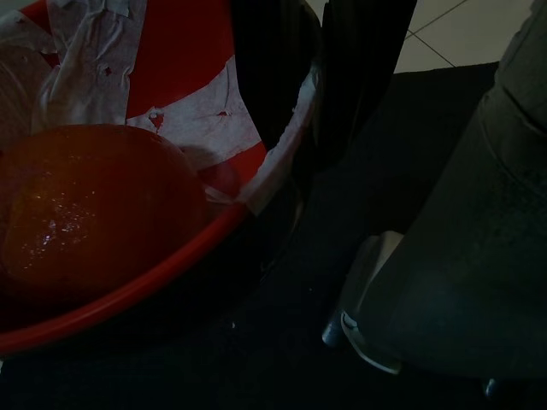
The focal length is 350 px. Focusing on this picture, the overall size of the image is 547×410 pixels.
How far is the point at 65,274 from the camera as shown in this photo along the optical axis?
0.094 m

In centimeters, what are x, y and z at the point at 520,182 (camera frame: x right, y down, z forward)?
(7.0, -0.5, 9.7)

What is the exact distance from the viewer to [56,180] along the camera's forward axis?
9.8 cm

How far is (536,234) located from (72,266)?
13.3cm

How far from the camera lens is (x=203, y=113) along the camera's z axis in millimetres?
155

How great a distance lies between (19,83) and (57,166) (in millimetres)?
73

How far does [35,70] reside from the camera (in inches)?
5.88

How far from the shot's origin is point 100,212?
0.096 m

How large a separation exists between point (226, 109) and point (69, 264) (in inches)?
3.41

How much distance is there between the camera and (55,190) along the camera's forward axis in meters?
0.097

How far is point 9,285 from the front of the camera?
9.8 centimetres

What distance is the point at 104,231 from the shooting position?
95 millimetres

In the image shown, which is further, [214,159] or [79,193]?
[214,159]

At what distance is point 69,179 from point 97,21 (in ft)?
0.302

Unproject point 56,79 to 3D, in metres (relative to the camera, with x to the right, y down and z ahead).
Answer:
(-0.097, -0.054, 0.154)

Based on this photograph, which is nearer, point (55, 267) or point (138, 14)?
point (55, 267)

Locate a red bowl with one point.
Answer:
(128, 283)

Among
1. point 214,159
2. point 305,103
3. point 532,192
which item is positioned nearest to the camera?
point 305,103
